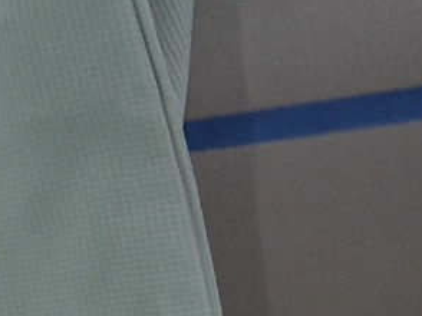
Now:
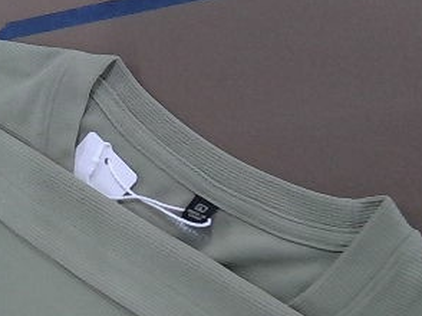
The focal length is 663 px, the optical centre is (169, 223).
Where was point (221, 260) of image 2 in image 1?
out of view
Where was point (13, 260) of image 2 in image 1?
out of view
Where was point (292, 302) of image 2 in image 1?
out of view
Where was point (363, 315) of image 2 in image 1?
out of view
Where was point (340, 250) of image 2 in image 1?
out of view
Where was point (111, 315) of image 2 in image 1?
out of view
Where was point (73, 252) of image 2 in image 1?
out of view
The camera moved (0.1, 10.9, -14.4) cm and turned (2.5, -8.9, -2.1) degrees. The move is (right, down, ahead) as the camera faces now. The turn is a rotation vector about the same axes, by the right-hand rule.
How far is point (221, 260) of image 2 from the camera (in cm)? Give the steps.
Match in image 1: out of view, so can't triangulate
Estimated depth ≈ 34.2 cm
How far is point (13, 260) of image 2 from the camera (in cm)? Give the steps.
Match in image 1: out of view, so can't triangulate
Estimated depth ≈ 37.6 cm
